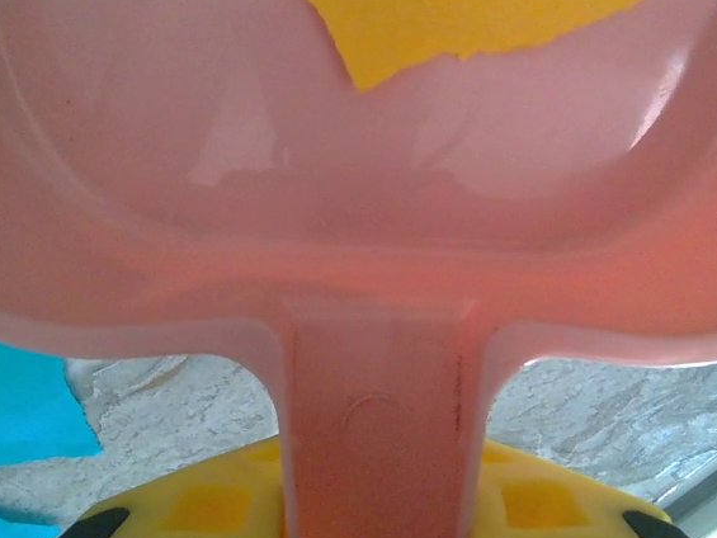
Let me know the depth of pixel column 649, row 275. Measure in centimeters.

about 7.5 cm

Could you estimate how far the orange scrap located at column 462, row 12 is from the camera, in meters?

about 0.084 m

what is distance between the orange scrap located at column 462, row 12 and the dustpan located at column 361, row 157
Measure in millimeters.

about 30 mm

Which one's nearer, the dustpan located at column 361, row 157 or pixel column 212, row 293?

pixel column 212, row 293

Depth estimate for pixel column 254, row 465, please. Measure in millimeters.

about 74 mm

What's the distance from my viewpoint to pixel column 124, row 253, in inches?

about 3.2 in

